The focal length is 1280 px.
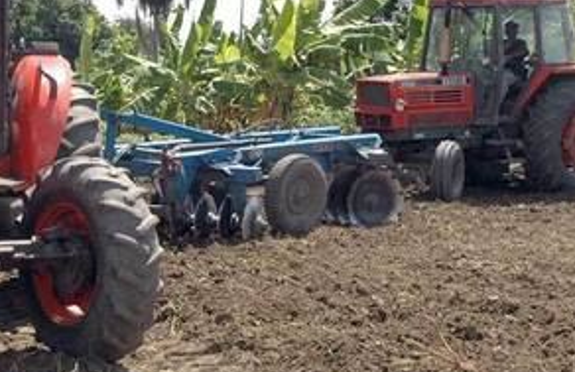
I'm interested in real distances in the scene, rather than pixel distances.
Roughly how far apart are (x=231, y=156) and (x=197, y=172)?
1.12 ft

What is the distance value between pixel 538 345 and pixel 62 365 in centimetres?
264

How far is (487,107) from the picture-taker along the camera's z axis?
14.3m

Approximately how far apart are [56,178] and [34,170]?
42cm

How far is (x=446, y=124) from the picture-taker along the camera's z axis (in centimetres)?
1414

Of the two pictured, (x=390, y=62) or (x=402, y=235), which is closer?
(x=402, y=235)

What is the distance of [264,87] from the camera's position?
17237mm

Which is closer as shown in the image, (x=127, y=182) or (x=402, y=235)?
(x=127, y=182)

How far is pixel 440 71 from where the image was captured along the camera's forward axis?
1424 centimetres

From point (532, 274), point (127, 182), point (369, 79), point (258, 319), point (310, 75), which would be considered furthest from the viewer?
point (310, 75)

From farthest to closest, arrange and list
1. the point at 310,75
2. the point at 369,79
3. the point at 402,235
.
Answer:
the point at 310,75
the point at 369,79
the point at 402,235

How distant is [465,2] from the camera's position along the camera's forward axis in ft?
45.6

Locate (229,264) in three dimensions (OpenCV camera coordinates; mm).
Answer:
(-426, 577, 9353)

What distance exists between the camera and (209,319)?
763 centimetres

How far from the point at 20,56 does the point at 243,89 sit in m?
9.64

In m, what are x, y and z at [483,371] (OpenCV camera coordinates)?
(0.98, 0.93, 6.46)

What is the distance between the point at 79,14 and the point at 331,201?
43140 millimetres

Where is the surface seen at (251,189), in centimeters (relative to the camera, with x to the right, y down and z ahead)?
(-30, 3, 1035)

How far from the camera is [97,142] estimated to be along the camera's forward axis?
7.84 metres

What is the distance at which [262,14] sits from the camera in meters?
17.7

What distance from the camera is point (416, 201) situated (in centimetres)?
1352

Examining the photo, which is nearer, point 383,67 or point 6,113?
point 6,113

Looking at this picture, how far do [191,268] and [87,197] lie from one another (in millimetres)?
3063
